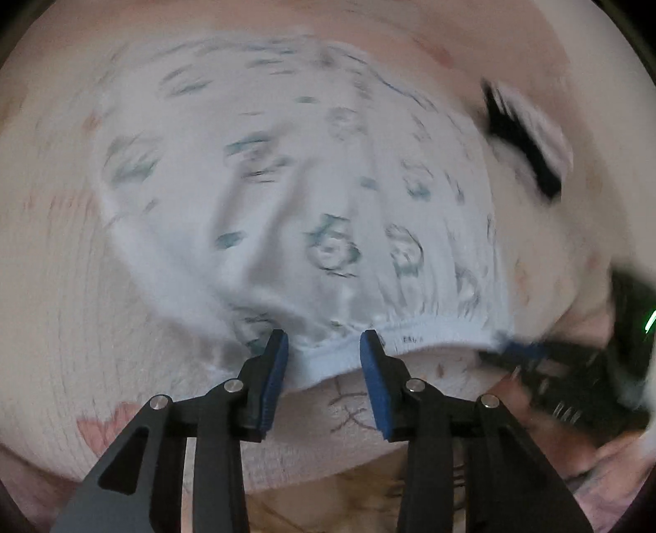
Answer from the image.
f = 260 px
distance from the surface at (529, 174) to the surface at (121, 337): 57.6 centimetres
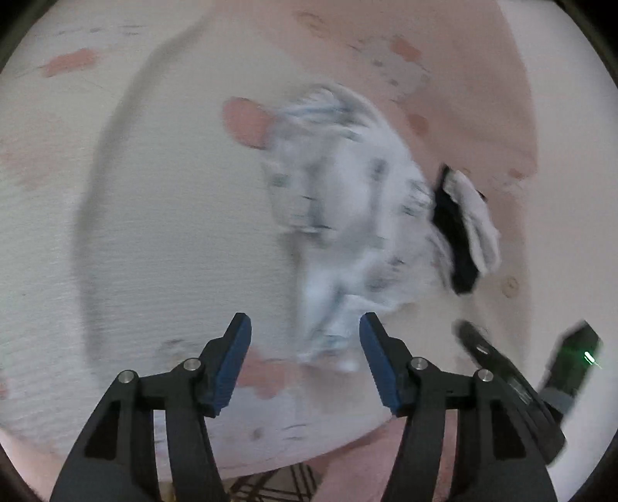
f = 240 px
distance from the surface at (476, 99) to the surface at (462, 139): 13.0 centimetres
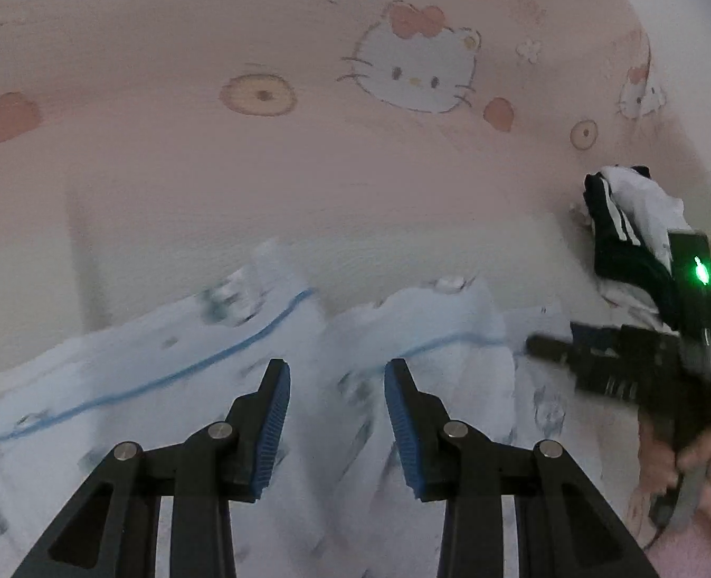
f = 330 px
distance from the surface at (593, 266) to the surface at (311, 270): 35.1 centimetres
